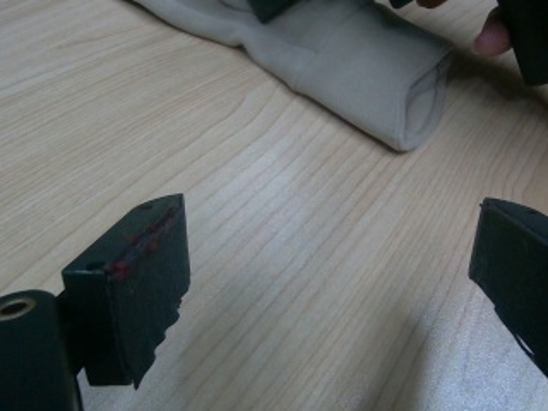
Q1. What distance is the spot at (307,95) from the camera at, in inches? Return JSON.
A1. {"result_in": 6.7}

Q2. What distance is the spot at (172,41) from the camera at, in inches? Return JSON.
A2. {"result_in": 7.8}

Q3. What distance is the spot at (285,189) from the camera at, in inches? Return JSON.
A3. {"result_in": 5.6}

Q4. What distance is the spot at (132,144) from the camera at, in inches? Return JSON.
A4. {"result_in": 6.1}

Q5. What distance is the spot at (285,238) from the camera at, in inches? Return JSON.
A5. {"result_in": 5.1}

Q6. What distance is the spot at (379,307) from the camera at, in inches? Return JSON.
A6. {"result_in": 4.5}

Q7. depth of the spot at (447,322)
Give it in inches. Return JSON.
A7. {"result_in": 4.4}

